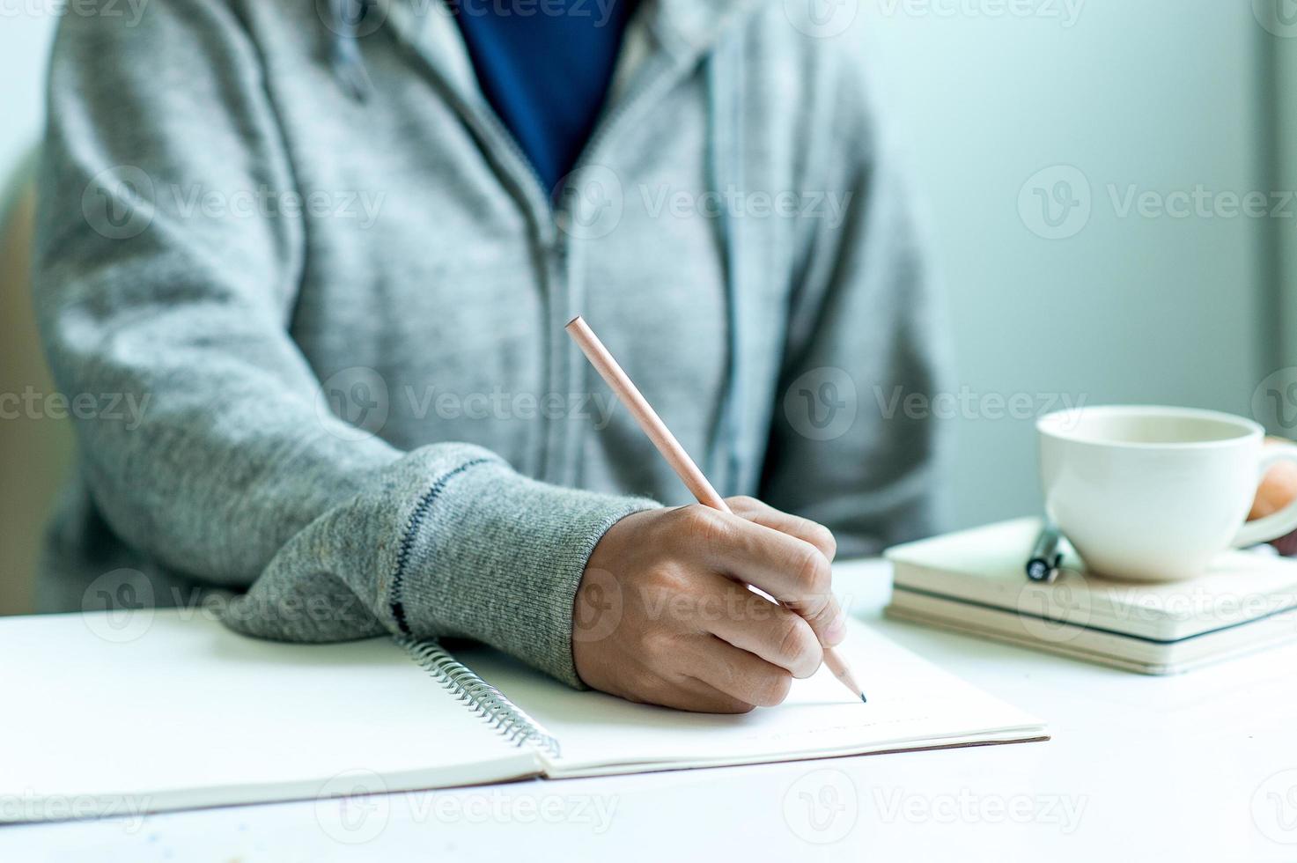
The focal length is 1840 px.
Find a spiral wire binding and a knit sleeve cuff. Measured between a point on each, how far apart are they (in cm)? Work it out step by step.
Spiral wire binding: pixel (480, 696), depth ≈ 67.0 cm
Knit sleeve cuff: pixel (501, 562), depth ≈ 69.7 cm
Offset in the image plane ≈ 4.7 cm
Depth offset = 69.7 - 67.0 = 2.7 cm
Straight-line distance = √(offset in the image plane² + depth offset²) = √(4.7² + 2.7²) = 5.4 cm
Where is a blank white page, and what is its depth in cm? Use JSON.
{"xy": [768, 731], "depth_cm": 64.6}
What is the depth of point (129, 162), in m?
0.96
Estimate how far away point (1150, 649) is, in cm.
71.5
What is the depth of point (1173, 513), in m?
0.73
